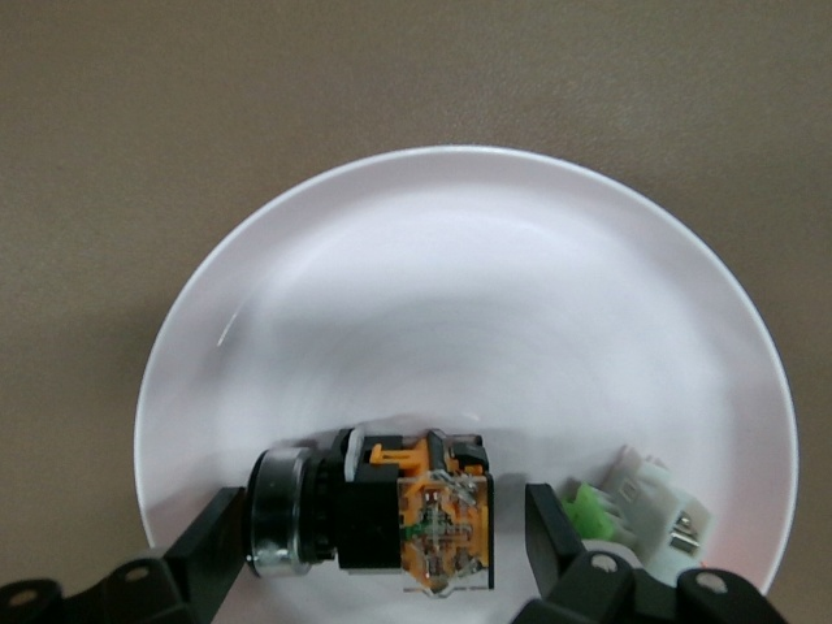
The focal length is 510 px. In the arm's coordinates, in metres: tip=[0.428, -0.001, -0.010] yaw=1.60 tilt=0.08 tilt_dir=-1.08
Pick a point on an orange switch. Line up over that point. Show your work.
Orange switch: pixel (378, 514)
Where the gripper would land: (385, 497)
Error right in the image ~ 0.002 m
Error up in the image ~ 0.011 m (measured parallel to the ground, though from here the point appears below the landing spot)
Image right, in the arm's axes = (cos(yaw), sin(yaw)) = (cos(1.60), sin(1.60)) = (-0.029, 1.000)
Image up, in the arm's axes = (-sin(yaw), cos(yaw)) = (-1.000, -0.029)
Move = error right * image right + error up * image up = 0.002 * (-0.029, 1.000) + 0.011 * (-1.000, -0.029) = (-0.011, 0.002) m
Target = tip + move = (0.428, -0.001) + (-0.011, 0.002) = (0.417, 0.001) m
Distance to move = sqrt((-0.011)**2 + 0.002**2) = 0.011 m
Lined up to begin with (within 0.02 m)? 0.011 < 0.02, so yes
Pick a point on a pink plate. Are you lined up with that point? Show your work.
Pink plate: pixel (467, 285)
Where the gripper would land: (385, 497)
Error right in the image ~ 0.026 m
Error up in the image ~ 0.069 m
Image right, in the arm's axes = (cos(yaw), sin(yaw)) = (cos(1.60), sin(1.60)) = (-0.029, 1.000)
Image up, in the arm's axes = (-sin(yaw), cos(yaw)) = (-1.000, -0.029)
Move = error right * image right + error up * image up = 0.026 * (-0.029, 1.000) + 0.069 * (-1.000, -0.029) = (-0.070, 0.024) m
Target = tip + move = (0.428, -0.001) + (-0.070, 0.024) = (0.358, 0.023) m
Distance to move = sqrt((-0.070)**2 + 0.024**2) = 0.074 m
Lined up (within 0.02 m)? 0.074 >= 0.02, so no
